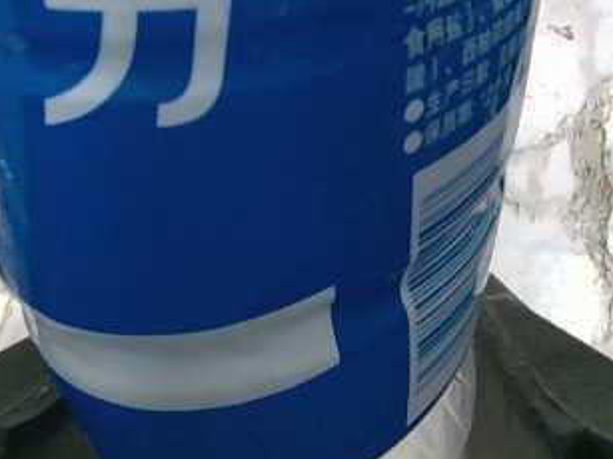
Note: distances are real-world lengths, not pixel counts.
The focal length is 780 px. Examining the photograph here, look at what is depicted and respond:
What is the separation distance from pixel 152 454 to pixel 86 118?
0.033 metres

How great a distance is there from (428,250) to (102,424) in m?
0.033

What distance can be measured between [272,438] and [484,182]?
0.030 metres

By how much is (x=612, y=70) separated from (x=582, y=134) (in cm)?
3.3

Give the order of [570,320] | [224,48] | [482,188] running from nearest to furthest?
[224,48]
[482,188]
[570,320]

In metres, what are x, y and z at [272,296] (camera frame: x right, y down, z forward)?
(-0.003, 0.005, 0.061)

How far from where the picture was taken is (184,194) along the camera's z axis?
0.055 meters

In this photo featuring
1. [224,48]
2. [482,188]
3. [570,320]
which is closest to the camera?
[224,48]

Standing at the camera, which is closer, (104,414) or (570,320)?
(104,414)

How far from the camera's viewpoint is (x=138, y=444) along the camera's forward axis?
0.232 feet

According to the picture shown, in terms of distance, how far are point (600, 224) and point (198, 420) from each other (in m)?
0.257

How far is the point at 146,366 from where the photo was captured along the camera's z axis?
6.3 cm

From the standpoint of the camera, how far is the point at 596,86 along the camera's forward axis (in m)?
0.309

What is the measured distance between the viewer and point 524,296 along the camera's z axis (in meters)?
0.287

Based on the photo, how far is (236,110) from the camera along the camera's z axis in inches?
2.05

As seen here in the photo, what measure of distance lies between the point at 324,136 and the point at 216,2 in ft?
0.040

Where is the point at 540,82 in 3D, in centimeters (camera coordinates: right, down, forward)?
(9.5, -6.0, 31.0)

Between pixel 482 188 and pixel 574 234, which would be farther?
pixel 574 234

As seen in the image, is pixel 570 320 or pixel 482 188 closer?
pixel 482 188

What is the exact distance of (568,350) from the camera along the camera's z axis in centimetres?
9.4

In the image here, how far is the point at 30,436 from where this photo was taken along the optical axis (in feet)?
0.259

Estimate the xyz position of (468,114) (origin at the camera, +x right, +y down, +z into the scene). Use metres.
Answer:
(0.013, -0.009, 0.063)

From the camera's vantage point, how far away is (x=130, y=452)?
73mm
